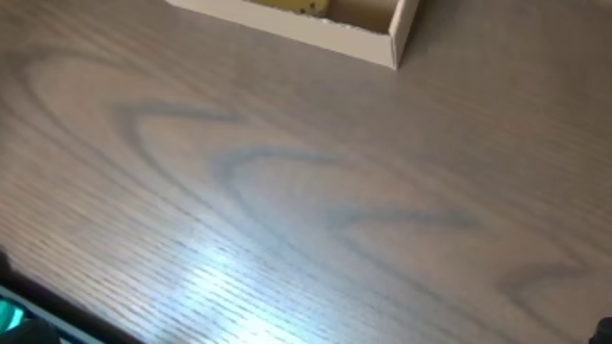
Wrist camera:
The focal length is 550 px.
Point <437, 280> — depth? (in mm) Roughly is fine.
That's 411 mm.

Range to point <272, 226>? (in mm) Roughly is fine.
It's roughly 433 mm from the lens.

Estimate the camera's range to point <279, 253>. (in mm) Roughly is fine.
About 432 mm from the camera.

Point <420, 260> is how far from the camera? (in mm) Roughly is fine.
The depth is 413 mm.

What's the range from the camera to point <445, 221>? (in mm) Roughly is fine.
It's 410 mm away.

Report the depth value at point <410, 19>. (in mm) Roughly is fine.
389 mm.

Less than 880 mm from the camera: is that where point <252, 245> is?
Yes

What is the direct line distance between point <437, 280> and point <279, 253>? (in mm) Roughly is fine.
~123 mm

